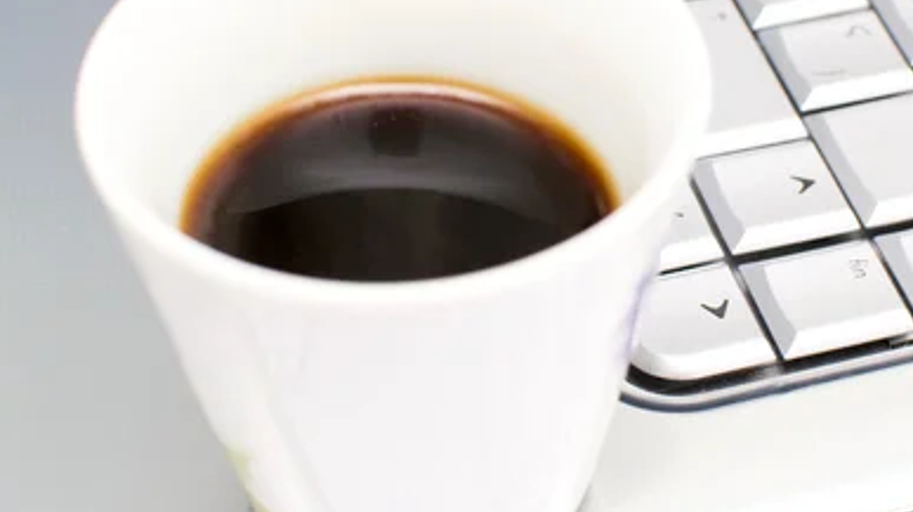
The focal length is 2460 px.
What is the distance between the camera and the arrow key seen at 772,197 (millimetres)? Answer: 317 mm
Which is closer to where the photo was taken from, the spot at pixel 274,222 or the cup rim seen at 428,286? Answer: the cup rim seen at 428,286
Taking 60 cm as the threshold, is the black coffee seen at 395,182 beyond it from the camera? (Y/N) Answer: N
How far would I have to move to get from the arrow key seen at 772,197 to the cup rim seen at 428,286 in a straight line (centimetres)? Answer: 9.4 cm
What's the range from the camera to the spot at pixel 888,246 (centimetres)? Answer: 31.3 cm
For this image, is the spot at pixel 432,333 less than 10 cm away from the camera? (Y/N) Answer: N
